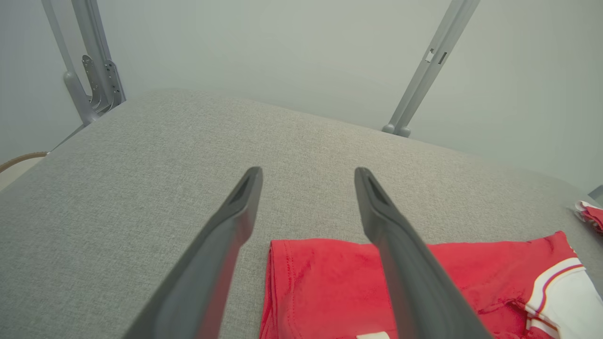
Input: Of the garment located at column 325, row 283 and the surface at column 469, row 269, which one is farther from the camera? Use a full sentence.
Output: As for the surface at column 469, row 269 and the garment located at column 325, row 283, the farther away is the surface at column 469, row 269.
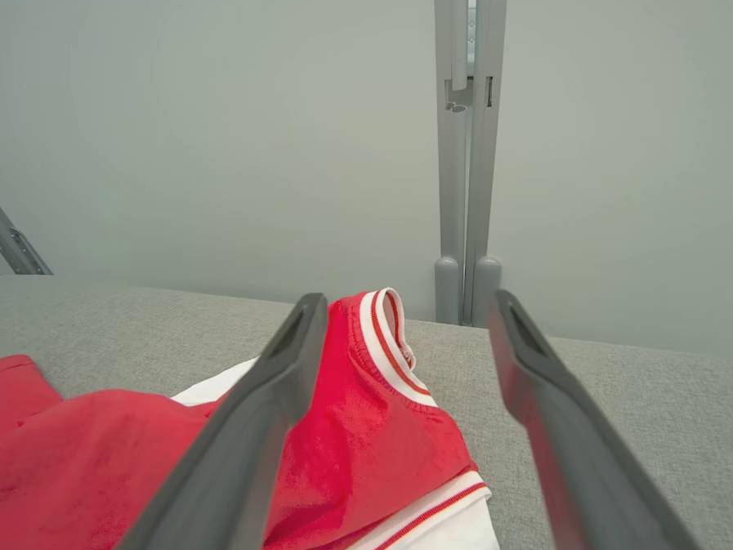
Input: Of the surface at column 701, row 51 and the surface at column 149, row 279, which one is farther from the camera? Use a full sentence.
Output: As for the surface at column 149, row 279 and the surface at column 701, row 51, the farther away is the surface at column 149, row 279.
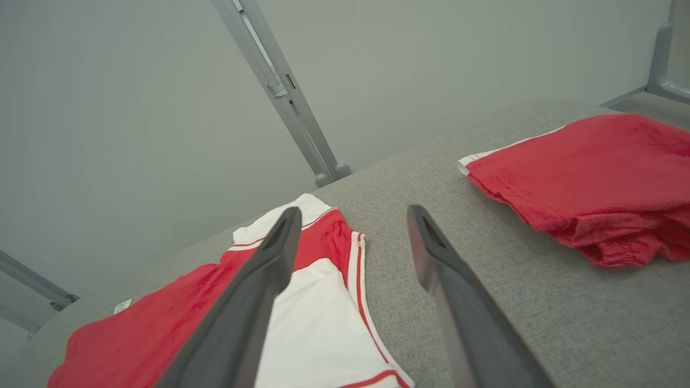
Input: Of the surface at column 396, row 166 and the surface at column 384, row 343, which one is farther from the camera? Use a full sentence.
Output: As for the surface at column 384, row 343 and the surface at column 396, row 166, the farther away is the surface at column 396, row 166.
